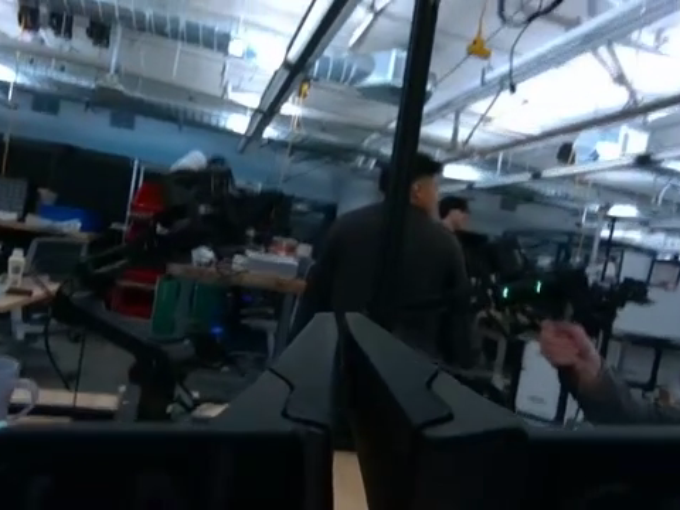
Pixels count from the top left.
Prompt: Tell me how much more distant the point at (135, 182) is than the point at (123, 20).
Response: 0.67 m

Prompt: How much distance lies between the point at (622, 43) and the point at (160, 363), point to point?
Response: 3.39 m

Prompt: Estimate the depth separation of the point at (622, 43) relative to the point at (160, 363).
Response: 2.27 m

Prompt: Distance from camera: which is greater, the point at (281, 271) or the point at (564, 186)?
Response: the point at (564, 186)

